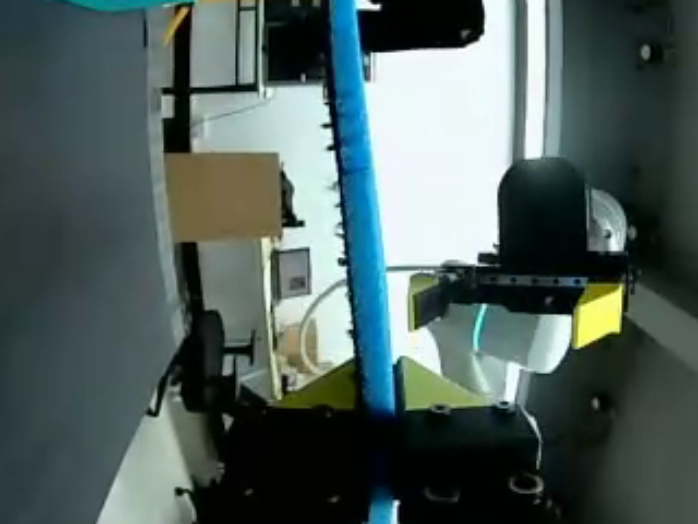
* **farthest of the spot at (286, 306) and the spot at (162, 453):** spot at (286, 306)
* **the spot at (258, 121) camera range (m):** 3.02
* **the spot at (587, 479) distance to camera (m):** 3.52
